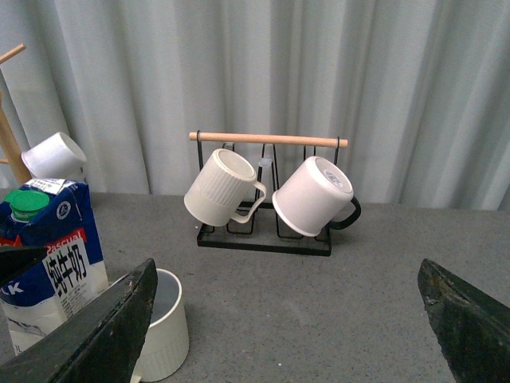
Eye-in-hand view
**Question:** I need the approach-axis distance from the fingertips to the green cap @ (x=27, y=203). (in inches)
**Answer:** 5.8 inches along the approach axis.

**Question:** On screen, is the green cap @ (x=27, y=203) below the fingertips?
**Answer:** No.

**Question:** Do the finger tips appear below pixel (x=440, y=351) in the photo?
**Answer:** No.

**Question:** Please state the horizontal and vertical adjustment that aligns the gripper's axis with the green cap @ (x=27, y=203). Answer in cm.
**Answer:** You'd move 19.9 centimetres to the left and 6.8 centimetres down.

